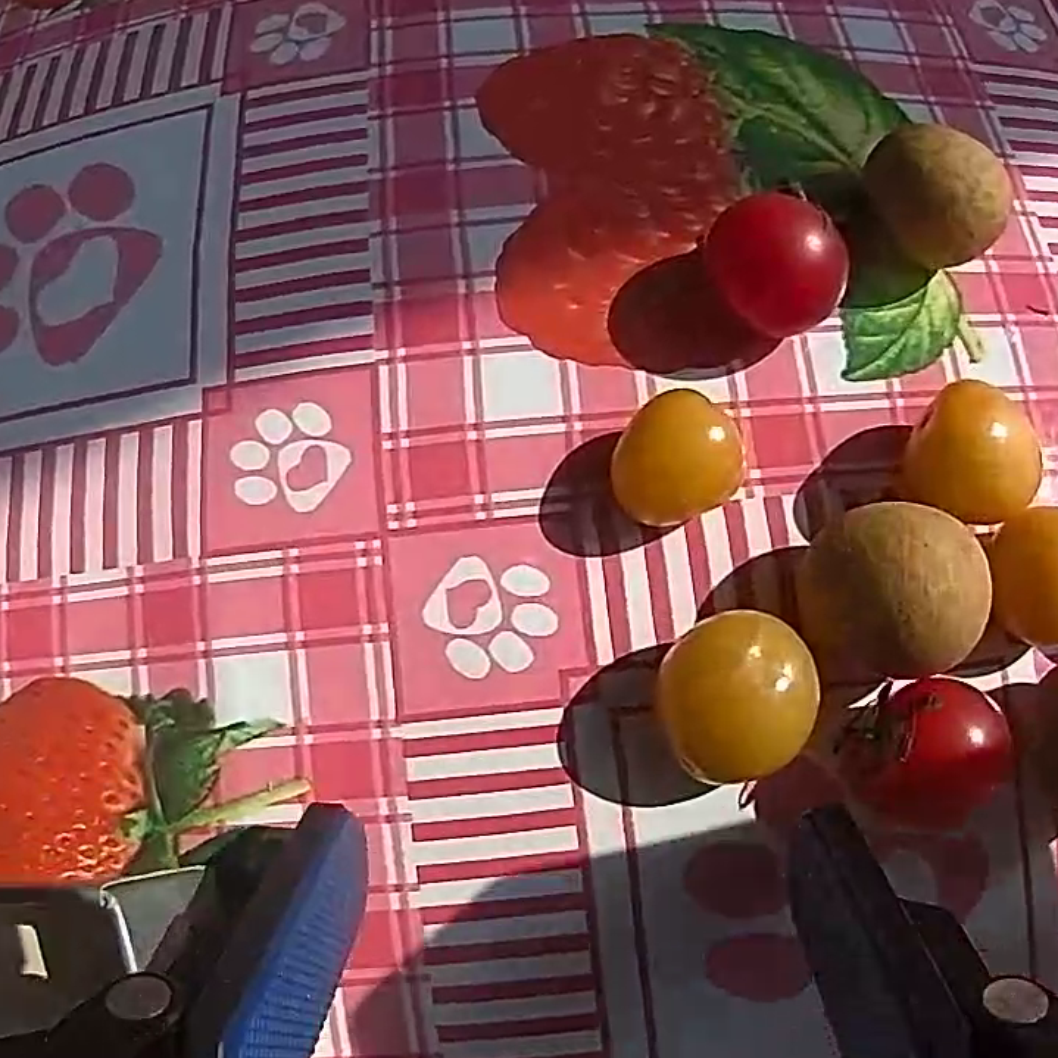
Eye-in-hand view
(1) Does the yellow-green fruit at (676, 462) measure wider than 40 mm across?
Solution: No
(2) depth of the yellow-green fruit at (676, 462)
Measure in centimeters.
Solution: Roughly 12.7 cm.
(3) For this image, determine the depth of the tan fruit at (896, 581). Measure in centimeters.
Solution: 11.7 cm or so.
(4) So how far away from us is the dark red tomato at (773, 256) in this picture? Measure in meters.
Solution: Its depth is about 0.129 m.
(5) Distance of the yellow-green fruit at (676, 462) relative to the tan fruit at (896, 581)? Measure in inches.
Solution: Just about 1.4 in.
